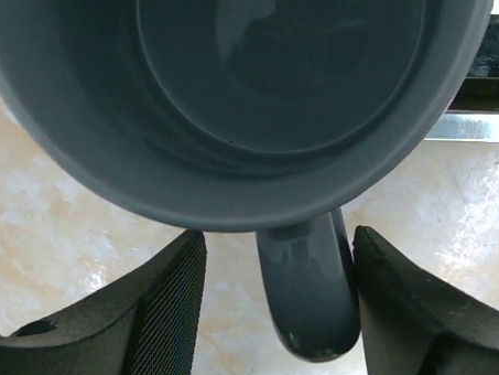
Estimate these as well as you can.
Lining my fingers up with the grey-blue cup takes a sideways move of 0.015m to the left.
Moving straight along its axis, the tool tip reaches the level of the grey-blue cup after 0.036m.
